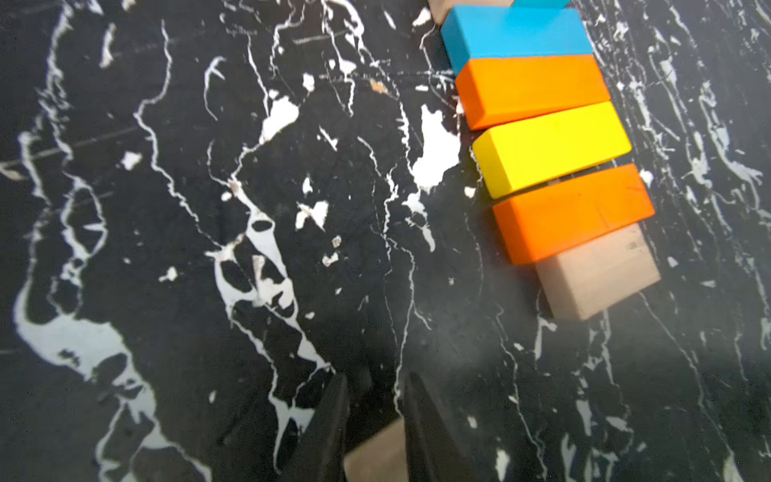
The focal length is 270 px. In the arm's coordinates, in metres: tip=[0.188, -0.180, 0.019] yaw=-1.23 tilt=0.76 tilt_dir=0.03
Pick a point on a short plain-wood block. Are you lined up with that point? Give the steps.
Short plain-wood block: pixel (590, 276)
Going straight down, the gripper lands at: (370, 380)
Error right in the image ≈ 0.100 m
Error up in the image ≈ 0.038 m
Image right, in the arm's axes = (cos(yaw), sin(yaw)) = (cos(-1.23), sin(-1.23)) = (0.334, -0.942)
Image up, in the arm's axes = (-sin(yaw), cos(yaw)) = (0.942, 0.334)
Move = error right * image right + error up * image up = 0.100 * (0.334, -0.942) + 0.038 * (0.942, 0.334) = (0.069, -0.082) m
New position = tip + move = (0.188, -0.180) + (0.069, -0.082) = (0.257, -0.262) m
Distance to move = sqrt(0.069^2 + (-0.082)^2) = 0.107 m
Lined up (within 0.02 m)? 0.107 >= 0.02, so no
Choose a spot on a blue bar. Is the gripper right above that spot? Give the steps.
Blue bar: pixel (483, 32)
Going straight down, the gripper lands at: (370, 380)
Error right in the image ≈ 0.055 m
Error up in the image ≈ 0.152 m
Image right, in the arm's axes = (cos(yaw), sin(yaw)) = (cos(-1.23), sin(-1.23)) = (0.334, -0.942)
Image up, in the arm's axes = (-sin(yaw), cos(yaw)) = (0.942, 0.334)
Move = error right * image right + error up * image up = 0.055 * (0.334, -0.942) + 0.152 * (0.942, 0.334) = (0.162, -0.001) m
New position = tip + move = (0.188, -0.180) + (0.162, -0.001) = (0.350, -0.181) m
Distance to move = sqrt(0.162^2 + (-0.001)^2) = 0.162 m
Lined up (within 0.02 m)? 0.162 >= 0.02, so no
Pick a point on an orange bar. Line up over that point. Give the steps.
Orange bar: pixel (563, 215)
Going straight down, the gripper lands at: (370, 380)
Error right in the image ≈ 0.091 m
Error up in the image ≈ 0.064 m
Image right, in the arm's axes = (cos(yaw), sin(yaw)) = (cos(-1.23), sin(-1.23)) = (0.334, -0.942)
Image up, in the arm's axes = (-sin(yaw), cos(yaw)) = (0.942, 0.334)
Move = error right * image right + error up * image up = 0.091 * (0.334, -0.942) + 0.064 * (0.942, 0.334) = (0.091, -0.064) m
New position = tip + move = (0.188, -0.180) + (0.091, -0.064) = (0.279, -0.244) m
Distance to move = sqrt(0.091^2 + (-0.064)^2) = 0.111 m
Lined up to begin with (within 0.02 m)? 0.111 >= 0.02, so no
